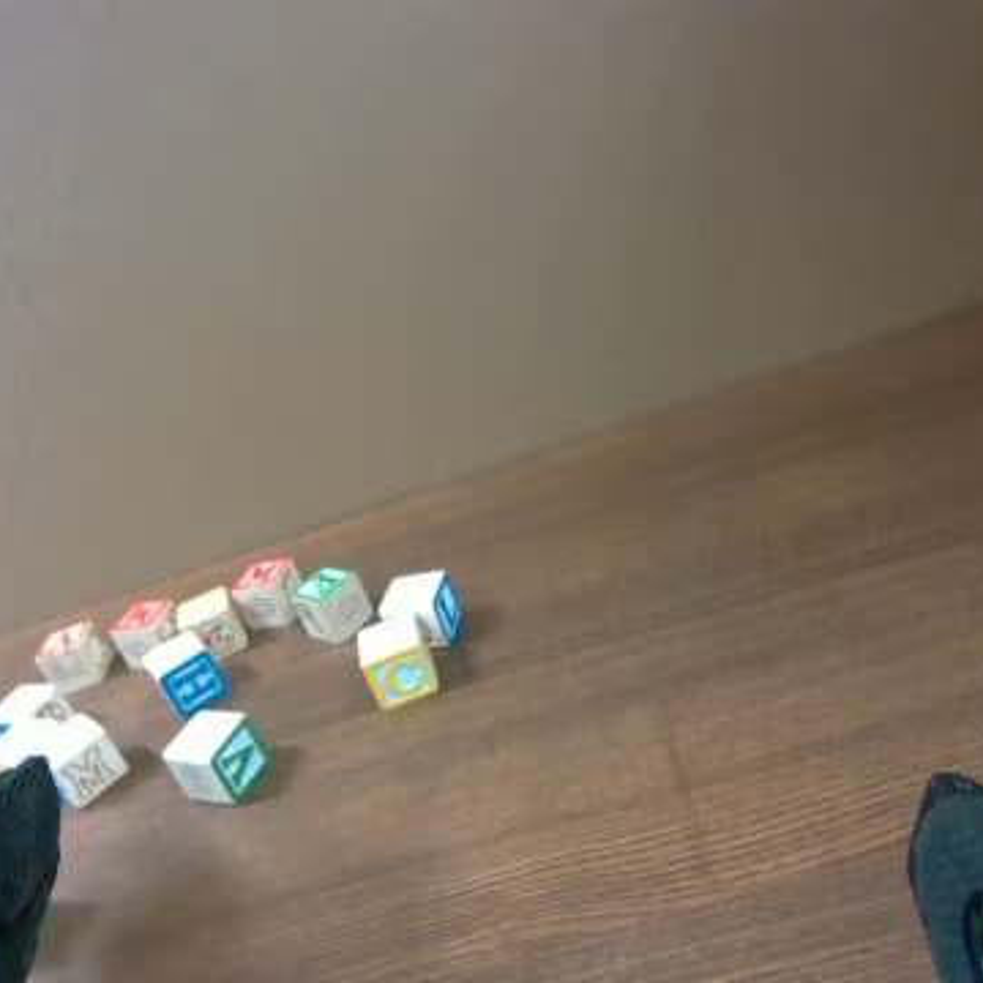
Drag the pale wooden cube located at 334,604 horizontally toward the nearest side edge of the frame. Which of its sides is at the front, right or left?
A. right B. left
B
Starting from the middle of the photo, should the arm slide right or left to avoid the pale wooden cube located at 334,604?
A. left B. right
B
